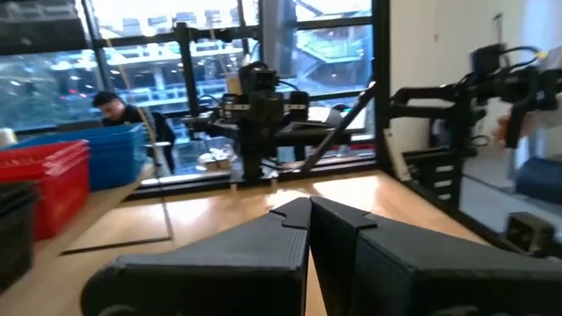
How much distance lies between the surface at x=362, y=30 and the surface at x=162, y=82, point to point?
201.5 cm
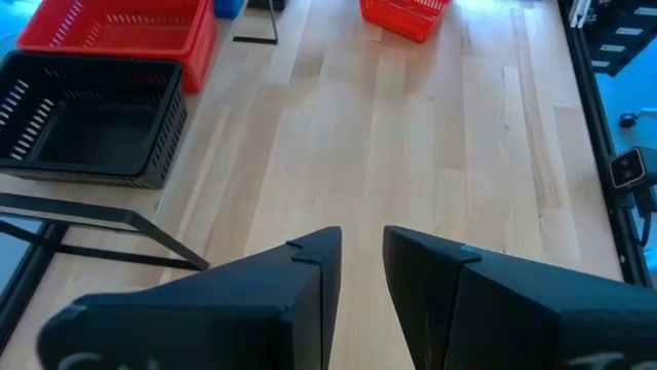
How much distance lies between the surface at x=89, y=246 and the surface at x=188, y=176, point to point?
15.2 cm
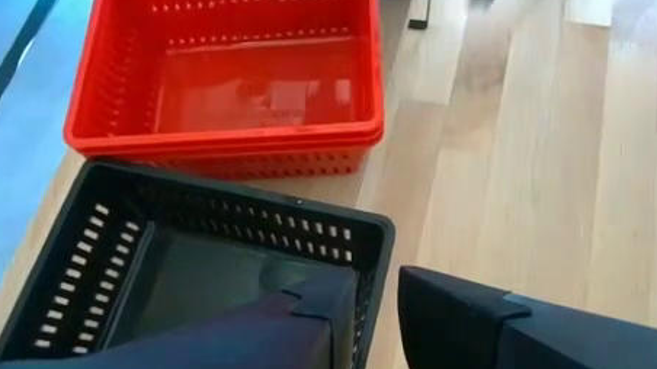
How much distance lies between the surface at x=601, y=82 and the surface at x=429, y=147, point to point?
19.4 cm
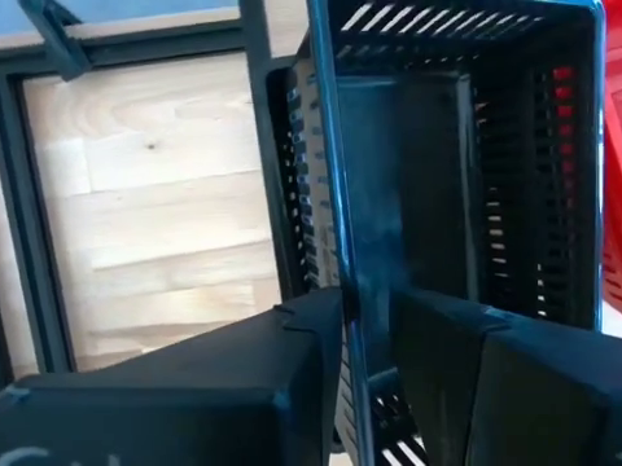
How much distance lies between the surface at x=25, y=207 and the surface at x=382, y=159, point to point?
29.8 cm
